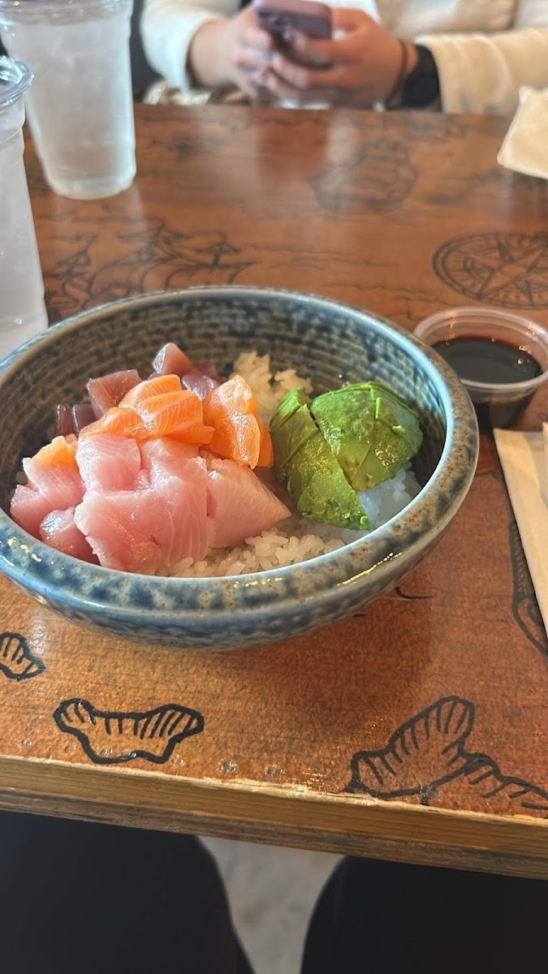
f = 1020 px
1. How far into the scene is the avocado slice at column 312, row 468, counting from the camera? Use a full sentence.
The z-distance from the camera to the avocado slice at column 312, row 468 is 411 mm.
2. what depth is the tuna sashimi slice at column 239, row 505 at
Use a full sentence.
The tuna sashimi slice at column 239, row 505 sits 395 mm from the camera.
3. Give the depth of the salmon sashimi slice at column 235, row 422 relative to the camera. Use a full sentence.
Along the camera's viewing axis, the salmon sashimi slice at column 235, row 422 is 416 mm out.
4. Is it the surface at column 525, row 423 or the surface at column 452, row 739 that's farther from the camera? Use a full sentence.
In terms of distance to the camera, between the surface at column 525, row 423 and the surface at column 452, row 739 the larger belongs to the surface at column 525, row 423.
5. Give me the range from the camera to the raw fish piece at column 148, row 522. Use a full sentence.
The camera is separated from the raw fish piece at column 148, row 522 by 377 mm.
